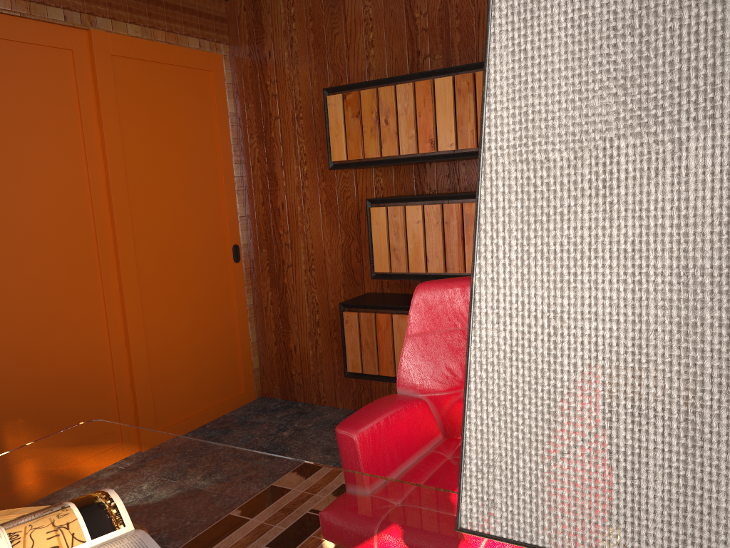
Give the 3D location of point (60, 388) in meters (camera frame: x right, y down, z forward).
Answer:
(-1.37, 0.52, 2.86)

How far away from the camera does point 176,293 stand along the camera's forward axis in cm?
339

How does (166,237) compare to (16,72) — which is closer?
(16,72)

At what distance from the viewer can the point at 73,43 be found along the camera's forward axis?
9.44 ft

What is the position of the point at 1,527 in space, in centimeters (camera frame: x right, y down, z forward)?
(-68, 48, 119)

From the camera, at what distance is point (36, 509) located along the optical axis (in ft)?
4.42

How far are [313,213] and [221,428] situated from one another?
1.29 meters

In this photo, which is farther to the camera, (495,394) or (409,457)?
(409,457)

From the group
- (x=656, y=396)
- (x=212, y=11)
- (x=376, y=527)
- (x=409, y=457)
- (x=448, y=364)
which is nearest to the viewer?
(x=656, y=396)

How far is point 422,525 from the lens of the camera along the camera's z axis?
1.18 meters

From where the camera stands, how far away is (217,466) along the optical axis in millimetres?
1499

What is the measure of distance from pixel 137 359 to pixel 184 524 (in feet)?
6.81

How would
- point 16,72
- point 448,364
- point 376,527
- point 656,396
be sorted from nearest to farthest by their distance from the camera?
point 656,396 < point 376,527 < point 448,364 < point 16,72

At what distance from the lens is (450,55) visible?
9.88ft

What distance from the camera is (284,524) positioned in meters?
1.22

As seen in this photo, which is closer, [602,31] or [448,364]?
[602,31]

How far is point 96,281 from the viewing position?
3006 mm

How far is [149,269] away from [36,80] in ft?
3.30

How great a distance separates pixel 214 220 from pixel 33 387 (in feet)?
4.34

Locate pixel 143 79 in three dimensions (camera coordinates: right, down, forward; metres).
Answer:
(-1.12, -0.98, 3.19)

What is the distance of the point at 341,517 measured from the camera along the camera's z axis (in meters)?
1.23

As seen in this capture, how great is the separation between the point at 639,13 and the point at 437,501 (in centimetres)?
115

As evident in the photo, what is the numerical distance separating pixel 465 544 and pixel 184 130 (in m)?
2.87
